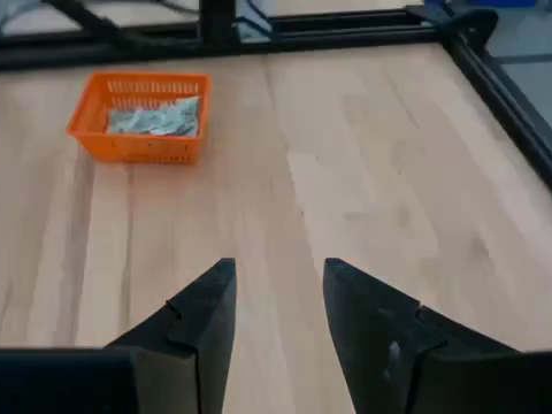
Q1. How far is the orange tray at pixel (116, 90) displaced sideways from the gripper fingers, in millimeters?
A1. 175 to the left

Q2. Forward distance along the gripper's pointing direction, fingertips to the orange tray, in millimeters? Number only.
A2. 407

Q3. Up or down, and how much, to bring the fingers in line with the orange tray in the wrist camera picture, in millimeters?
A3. 34 up

